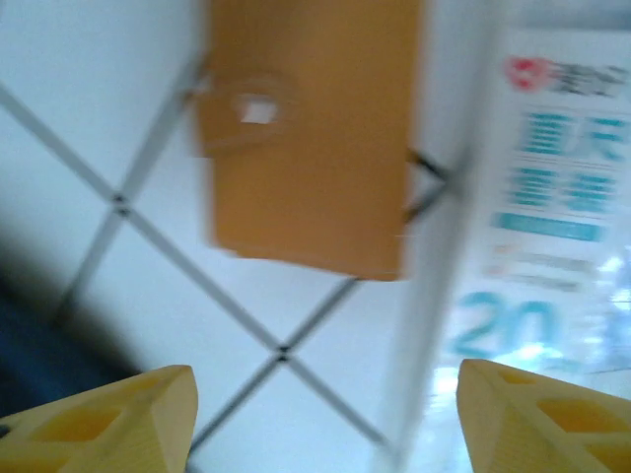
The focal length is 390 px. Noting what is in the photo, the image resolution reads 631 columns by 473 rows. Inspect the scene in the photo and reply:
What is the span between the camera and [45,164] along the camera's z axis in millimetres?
186

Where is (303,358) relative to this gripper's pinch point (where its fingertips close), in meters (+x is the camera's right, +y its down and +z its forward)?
(-0.007, 0.017, 0.077)

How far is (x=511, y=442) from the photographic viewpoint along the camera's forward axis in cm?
6.9

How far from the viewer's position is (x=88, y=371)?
0.615ft

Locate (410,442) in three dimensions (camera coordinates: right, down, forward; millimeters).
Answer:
(40, 86, 164)

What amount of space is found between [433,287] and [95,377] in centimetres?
16.3

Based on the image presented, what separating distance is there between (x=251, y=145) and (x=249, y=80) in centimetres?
2.1

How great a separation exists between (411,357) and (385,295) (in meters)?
0.028

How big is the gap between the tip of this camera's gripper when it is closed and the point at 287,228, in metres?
0.061

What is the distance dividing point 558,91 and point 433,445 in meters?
0.139

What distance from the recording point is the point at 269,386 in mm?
180

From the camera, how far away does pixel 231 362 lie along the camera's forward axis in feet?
0.599

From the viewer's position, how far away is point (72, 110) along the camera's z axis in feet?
0.568

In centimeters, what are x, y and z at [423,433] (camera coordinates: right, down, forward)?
(4.5, 8.0, 16.1)

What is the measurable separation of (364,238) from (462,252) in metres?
0.033

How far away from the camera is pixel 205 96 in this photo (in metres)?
0.136

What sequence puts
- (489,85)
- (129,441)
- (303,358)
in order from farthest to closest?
(303,358)
(489,85)
(129,441)

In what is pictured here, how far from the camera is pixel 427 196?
136mm

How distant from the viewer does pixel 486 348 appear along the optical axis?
13.5 centimetres

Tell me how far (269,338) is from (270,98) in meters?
0.101

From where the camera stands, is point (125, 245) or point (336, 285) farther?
point (125, 245)

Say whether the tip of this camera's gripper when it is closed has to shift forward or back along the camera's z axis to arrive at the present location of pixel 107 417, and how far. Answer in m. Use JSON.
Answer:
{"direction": "back", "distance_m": 0.023}

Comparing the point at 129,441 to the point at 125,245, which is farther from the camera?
the point at 125,245

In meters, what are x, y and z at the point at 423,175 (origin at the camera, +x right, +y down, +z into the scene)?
(0.038, -0.022, 0.135)

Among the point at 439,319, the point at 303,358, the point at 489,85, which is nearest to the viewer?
the point at 489,85

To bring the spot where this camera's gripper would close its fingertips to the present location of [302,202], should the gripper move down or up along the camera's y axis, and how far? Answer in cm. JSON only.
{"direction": "up", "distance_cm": 4.7}

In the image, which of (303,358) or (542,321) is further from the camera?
(303,358)
